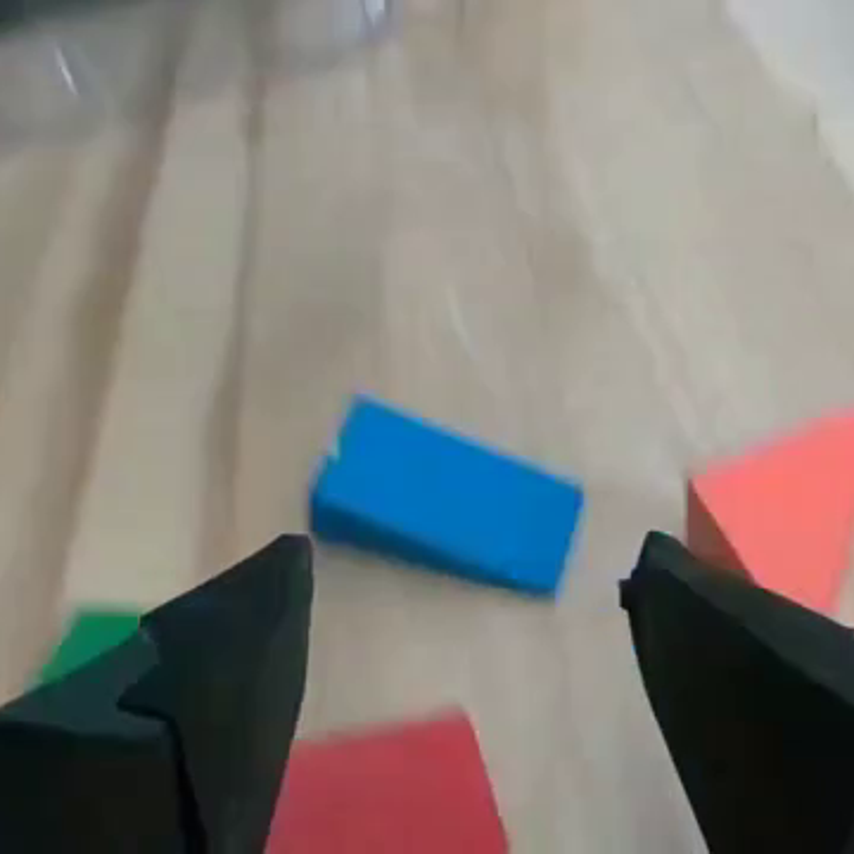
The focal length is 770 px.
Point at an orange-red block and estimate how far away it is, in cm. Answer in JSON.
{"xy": [385, 786], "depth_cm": 13.9}
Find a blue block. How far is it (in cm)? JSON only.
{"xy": [428, 499], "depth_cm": 17.2}
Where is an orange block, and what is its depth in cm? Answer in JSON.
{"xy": [774, 499], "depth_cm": 14.4}
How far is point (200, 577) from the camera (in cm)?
19.8
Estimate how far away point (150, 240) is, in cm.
29.7
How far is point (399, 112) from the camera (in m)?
0.304
